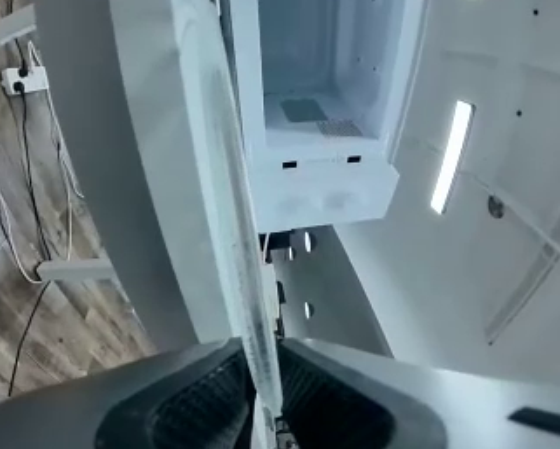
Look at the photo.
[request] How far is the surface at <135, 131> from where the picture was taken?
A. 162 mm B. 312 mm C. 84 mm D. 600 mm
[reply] C
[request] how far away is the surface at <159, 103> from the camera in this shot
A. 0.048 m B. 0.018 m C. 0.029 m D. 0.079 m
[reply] D
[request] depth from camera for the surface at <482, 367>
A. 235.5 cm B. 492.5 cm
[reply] A
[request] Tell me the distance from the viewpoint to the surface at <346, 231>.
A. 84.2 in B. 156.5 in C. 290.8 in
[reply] B
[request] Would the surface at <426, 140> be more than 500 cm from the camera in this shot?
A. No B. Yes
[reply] A
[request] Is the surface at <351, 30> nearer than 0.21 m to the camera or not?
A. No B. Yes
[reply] A
